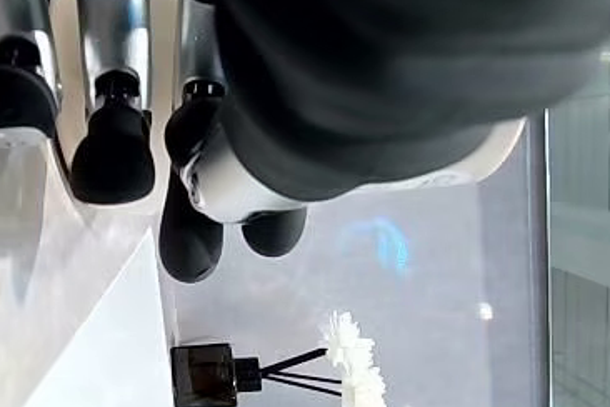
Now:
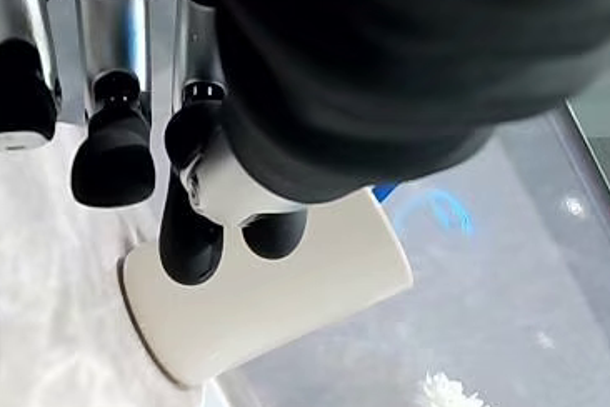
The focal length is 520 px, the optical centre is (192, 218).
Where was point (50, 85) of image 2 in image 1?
on the gripper
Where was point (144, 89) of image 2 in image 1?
on the gripper
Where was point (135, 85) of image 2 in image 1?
on the gripper
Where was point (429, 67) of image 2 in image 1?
on the gripper
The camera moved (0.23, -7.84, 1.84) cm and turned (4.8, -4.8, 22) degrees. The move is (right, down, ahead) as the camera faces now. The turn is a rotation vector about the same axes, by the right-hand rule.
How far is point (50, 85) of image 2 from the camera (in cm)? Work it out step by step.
Match in image 1: it moves with the camera, so can't triangulate
Estimated depth ≈ 12.9 cm
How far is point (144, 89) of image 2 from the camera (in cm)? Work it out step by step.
Match in image 1: it moves with the camera, so can't triangulate
Estimated depth ≈ 15.3 cm
